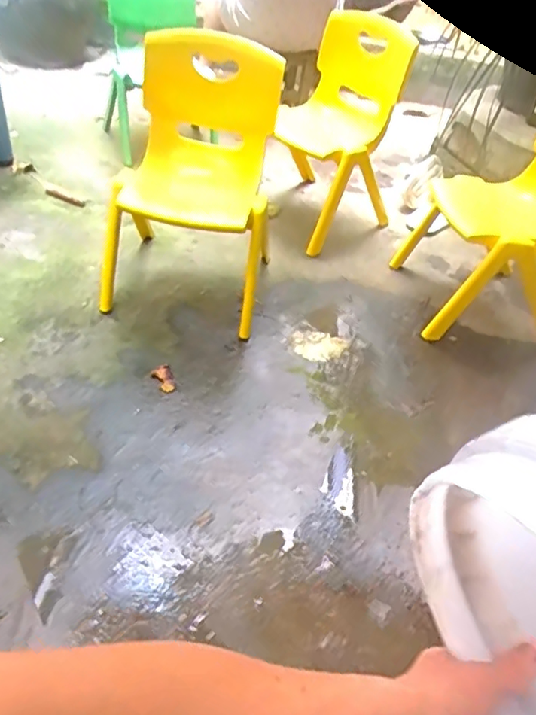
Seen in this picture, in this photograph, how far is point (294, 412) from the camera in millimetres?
1069

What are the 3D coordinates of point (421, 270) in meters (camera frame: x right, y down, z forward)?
(0.406, -0.230, 1.488)

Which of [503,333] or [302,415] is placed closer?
[302,415]

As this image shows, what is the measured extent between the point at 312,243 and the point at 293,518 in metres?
0.77

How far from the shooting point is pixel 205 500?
91.5cm

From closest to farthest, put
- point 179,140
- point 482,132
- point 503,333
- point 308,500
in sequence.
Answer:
point 308,500 < point 179,140 < point 503,333 < point 482,132

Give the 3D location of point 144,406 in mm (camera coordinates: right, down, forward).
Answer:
(-235, 93, 1065)

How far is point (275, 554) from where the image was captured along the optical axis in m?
0.87

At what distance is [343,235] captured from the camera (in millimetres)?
1498

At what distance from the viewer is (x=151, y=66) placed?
3.481 ft

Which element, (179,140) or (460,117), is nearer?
(179,140)

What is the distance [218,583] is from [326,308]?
687mm

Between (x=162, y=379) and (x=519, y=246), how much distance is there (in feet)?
2.51

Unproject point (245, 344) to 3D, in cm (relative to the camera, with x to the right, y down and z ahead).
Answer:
(-4.8, -2.9, 122.2)

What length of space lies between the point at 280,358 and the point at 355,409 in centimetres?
19.1

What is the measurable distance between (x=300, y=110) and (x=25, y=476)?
1.14 meters

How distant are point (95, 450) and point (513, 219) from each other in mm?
1023

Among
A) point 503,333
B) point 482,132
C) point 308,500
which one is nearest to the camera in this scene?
point 308,500

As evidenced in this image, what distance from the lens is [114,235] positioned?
113.5 centimetres

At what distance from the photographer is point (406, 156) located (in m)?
2.04

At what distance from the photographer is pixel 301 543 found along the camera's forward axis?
888 mm

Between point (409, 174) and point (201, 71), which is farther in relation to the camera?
point (409, 174)

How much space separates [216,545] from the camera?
857mm
